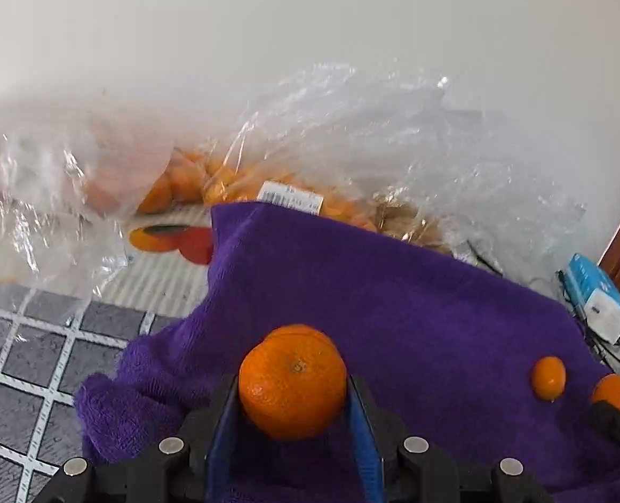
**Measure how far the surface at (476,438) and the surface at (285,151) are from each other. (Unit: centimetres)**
The 3D distance between the surface at (476,438) and the surface at (285,151) comes to 29 centimetres.

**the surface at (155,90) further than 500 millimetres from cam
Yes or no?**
no

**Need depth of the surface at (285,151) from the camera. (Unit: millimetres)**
Relative to the camera, the surface at (285,151) sits at a depth of 309 millimetres.

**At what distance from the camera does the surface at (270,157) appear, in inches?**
Along the camera's viewing axis, the surface at (270,157) is 12 inches out.

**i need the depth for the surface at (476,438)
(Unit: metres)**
The z-distance from the camera to the surface at (476,438) is 0.16 metres.

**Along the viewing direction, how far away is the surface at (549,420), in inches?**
Measured from the camera, the surface at (549,420) is 7 inches away.

